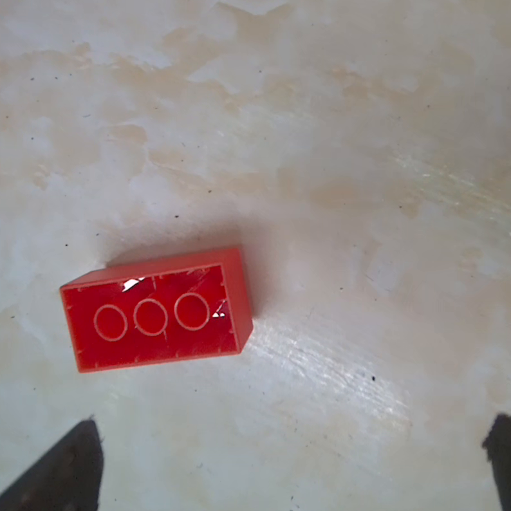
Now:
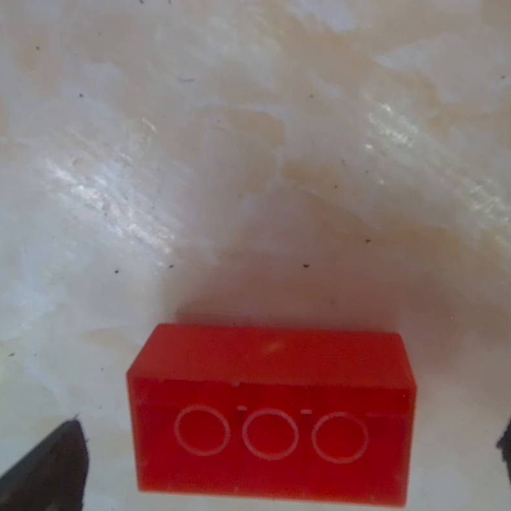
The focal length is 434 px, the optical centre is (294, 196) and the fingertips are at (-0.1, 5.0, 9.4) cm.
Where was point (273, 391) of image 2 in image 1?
[146, 285]
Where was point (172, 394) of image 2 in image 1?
[89, 299]
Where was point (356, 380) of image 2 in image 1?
[192, 267]
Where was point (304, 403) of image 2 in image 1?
[166, 291]
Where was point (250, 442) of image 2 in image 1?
[139, 325]
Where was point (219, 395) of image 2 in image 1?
[116, 294]
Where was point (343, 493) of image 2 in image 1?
[202, 352]
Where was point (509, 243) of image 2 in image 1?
[296, 174]
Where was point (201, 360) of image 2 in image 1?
[105, 275]
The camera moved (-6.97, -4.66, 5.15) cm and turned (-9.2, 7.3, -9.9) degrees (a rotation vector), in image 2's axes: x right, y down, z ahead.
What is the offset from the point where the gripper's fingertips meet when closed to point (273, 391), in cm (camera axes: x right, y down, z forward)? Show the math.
In image 1: (146, 285)
Lens distortion: small
Corrected for the turn = (146, 285) rotated by (9.2, -7.3, 9.9) degrees = (76, 185)
Disparity in y = 185 - 391 = -206 px
Pixels from centre = 185 - 196 = -11 px
Depth = (focal length * move down - pixels from centre * move ahead) / disparity = (434 * (-4.66) - (-11) * 5.15) / (-206) = (-2022.44 - (-56.65)) / (-206) = -1965.79 / (-206) = 9.5 cm
Right of the camera: about -0.4 cm
Down from the camera: about 4.0 cm
From the fingertips = (right, down, depth) - fingertips = (-0.4, 4.0, 9.5) - (-0.1, 5.0, 9.4) = (-0.3, -1.0, 0.1) cm
Is that point where the fingertips would close? maybe
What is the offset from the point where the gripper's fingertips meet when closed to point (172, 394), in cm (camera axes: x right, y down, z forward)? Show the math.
In image 1: (89, 299)
Lens distortion: small
Corrected for the turn = (89, 299) rotated by (9.2, -7.3, 9.9) degrees = (12, 189)
Disparity in y = 189 - 394 = -205 px
Pixels from centre = 189 - 196 = -7 px
Depth = (focal length * move down - pixels from centre * move ahead) / disparity = (434 * (-4.66) - (-7) * 5.15) / (-205) = (-2022.44 - (-36.05)) / (-205) = -1986.39 / (-205) = 9.7 cm
Right of the camera: about -2.7 cm
Down from the camera: about 4.1 cm
From the fingertips = (right, down, depth) - fingertips = (-2.7, 4.1, 9.7) - (-0.1, 5.0, 9.4) = (-2.6, -0.9, 0.3) cm
Is that point where the fingertips would close? maybe
